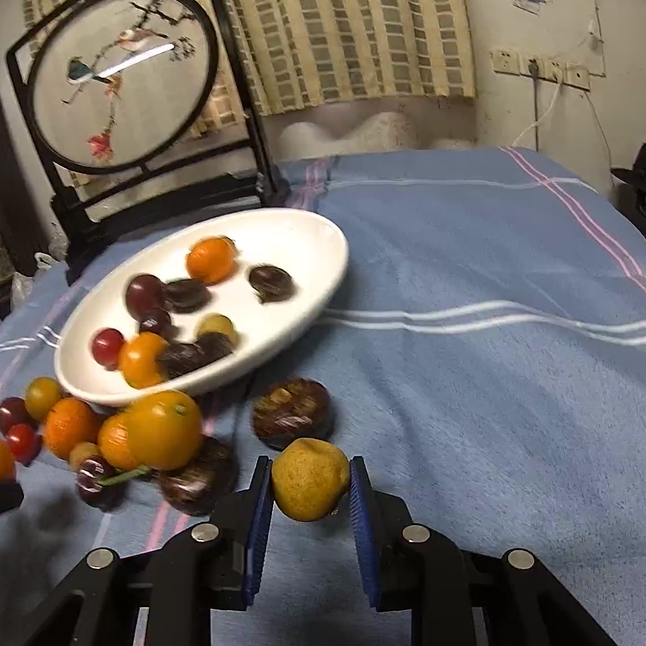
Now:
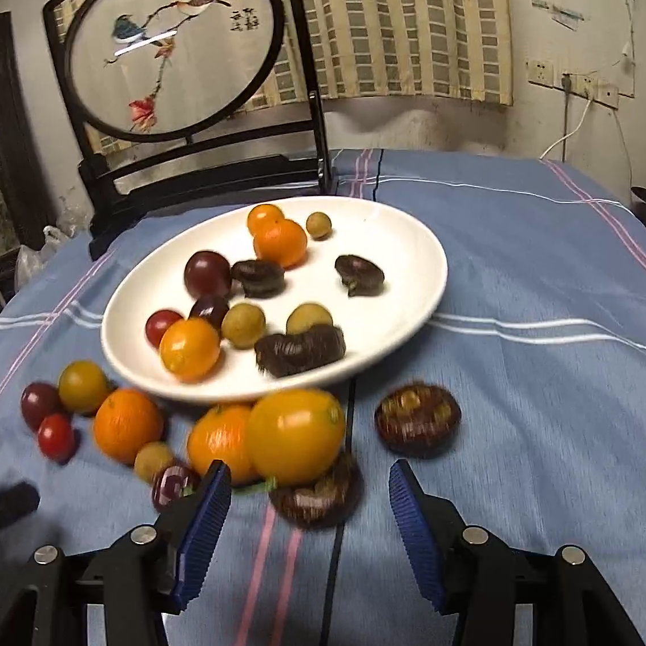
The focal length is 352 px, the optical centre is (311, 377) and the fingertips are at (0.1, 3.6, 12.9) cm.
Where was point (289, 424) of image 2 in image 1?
[148, 419]
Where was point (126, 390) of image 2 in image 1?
[66, 399]
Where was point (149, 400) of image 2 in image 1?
[85, 406]
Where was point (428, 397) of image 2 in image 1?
[300, 392]
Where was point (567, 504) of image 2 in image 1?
[453, 501]
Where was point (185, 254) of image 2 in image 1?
[129, 278]
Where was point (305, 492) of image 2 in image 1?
[176, 480]
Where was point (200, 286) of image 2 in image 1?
[136, 306]
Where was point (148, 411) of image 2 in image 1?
[82, 415]
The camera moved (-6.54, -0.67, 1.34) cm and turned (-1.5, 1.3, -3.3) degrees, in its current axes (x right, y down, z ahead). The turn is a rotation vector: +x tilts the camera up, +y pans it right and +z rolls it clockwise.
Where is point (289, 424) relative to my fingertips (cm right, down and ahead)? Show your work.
Match in image 1: (148, 419)
Lens distortion: too large to triangulate
Depth by eye: about 12.1 cm
Right of the camera = (x - centre x) * depth / focal length = (289 - 311) * 12.1 / 352 = -0.8 cm
Down from the camera = (y - centre y) * depth / focal length = (424 - 377) * 12.1 / 352 = 1.6 cm
Offset = (right, down, depth) - fingertips = (-0.8, 1.6, 12.1) - (0.1, 3.6, 12.9) = (-0.9, -2.0, -0.8) cm
Between the fingers? no
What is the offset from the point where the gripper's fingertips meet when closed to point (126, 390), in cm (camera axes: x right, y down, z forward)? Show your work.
Match in image 1: (66, 399)
Lens distortion: too large to triangulate
Depth by eye: about 17.9 cm
Right of the camera: about -10.4 cm
Down from the camera: about 0.7 cm
Offset = (right, down, depth) - fingertips = (-10.4, 0.7, 17.9) - (0.1, 3.6, 12.9) = (-10.5, -2.9, 5.0) cm
Between the fingers? no
